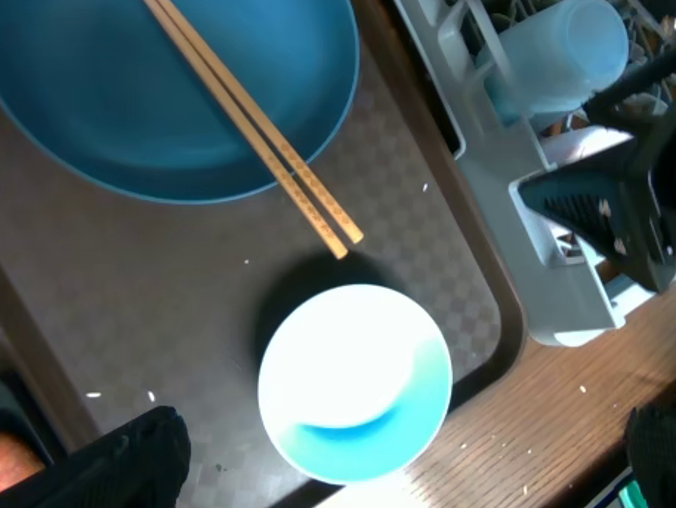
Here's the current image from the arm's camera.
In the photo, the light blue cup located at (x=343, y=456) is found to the left of the gripper.
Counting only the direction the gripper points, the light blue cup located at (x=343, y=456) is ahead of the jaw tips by 153 millimeters.
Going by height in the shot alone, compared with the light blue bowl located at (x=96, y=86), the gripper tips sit lower.
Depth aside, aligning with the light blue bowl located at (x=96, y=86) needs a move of 192 millimeters to the left and 39 millimeters up.
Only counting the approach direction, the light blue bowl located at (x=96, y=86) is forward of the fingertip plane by 243 millimeters.
